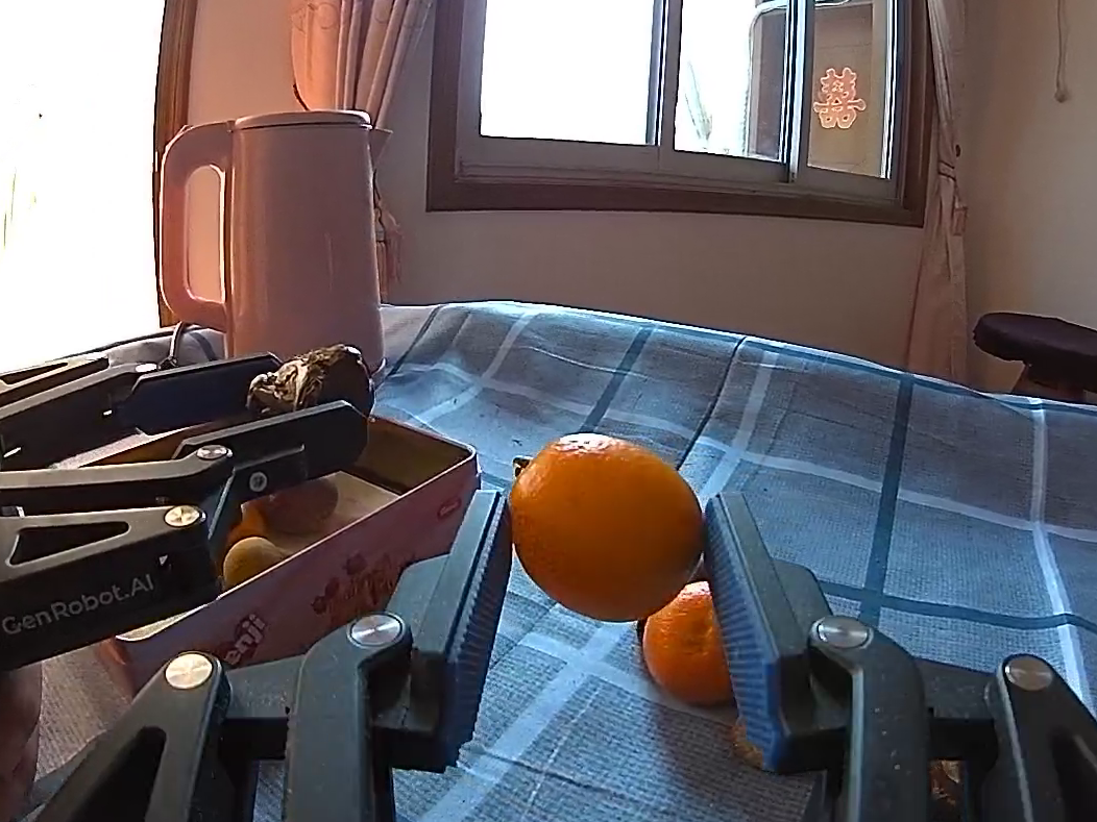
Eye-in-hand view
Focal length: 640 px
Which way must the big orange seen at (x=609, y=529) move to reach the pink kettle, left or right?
left
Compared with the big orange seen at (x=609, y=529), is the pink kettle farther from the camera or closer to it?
farther
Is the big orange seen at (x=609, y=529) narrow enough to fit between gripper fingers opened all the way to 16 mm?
No.
